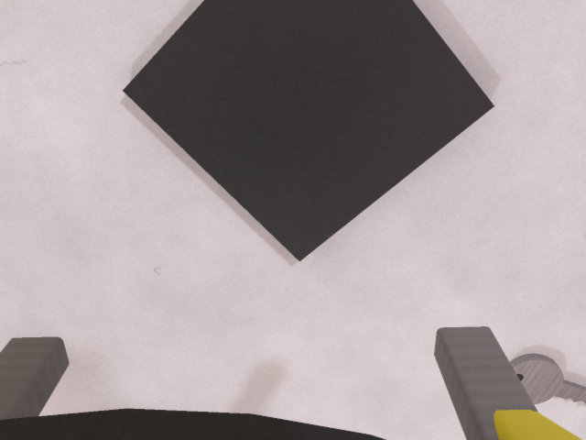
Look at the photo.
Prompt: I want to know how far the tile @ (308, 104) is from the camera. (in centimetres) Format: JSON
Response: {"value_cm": 15.1}

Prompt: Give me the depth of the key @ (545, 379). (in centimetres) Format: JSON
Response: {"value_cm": 19.2}

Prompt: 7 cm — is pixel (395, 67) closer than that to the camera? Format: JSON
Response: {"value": false}

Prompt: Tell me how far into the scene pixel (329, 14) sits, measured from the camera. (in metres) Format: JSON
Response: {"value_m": 0.141}

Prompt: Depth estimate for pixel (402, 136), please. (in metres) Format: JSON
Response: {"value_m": 0.154}

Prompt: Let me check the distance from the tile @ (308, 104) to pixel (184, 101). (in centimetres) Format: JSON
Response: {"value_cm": 3.7}

